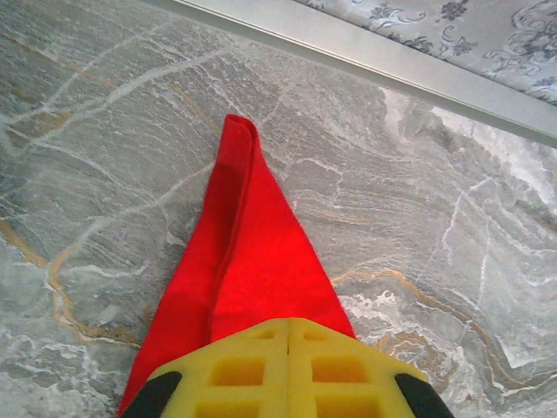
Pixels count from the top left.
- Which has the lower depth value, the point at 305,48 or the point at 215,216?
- The point at 215,216.
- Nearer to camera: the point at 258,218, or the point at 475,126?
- The point at 258,218.
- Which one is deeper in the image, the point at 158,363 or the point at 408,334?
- The point at 408,334.
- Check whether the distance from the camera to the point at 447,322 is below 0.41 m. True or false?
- True.
